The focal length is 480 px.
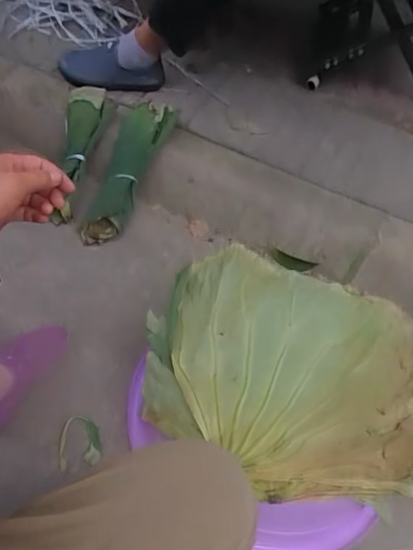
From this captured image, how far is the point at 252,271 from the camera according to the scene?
0.820 metres

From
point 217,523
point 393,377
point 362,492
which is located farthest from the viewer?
point 393,377

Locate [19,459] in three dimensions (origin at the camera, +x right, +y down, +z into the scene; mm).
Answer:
(-330, 325, 768)

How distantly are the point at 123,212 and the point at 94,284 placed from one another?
20.7 centimetres

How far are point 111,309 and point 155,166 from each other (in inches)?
16.14

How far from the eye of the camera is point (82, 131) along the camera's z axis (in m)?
1.190

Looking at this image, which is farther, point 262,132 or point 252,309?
point 262,132

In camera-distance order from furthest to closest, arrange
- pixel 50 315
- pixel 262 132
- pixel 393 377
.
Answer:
pixel 262 132
pixel 50 315
pixel 393 377

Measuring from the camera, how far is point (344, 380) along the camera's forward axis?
2.338ft

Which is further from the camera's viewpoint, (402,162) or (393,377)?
(402,162)

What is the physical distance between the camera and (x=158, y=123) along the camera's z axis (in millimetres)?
1184

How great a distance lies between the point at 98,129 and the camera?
3.873ft

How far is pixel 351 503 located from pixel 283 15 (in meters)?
1.257

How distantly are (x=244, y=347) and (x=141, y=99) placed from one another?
2.849 ft

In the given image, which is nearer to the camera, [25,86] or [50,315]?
[50,315]

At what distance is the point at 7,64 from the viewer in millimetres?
1333

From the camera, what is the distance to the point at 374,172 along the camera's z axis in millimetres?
1292

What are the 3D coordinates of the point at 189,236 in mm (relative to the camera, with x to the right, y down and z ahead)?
(-49, -83, 1133)

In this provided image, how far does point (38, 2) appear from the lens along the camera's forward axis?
1.527 metres

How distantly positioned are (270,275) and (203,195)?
0.422 meters

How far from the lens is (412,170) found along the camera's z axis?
1.290 metres

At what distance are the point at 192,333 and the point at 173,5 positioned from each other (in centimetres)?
91.6

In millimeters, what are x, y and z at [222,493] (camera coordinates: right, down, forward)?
(12, 196, 411)
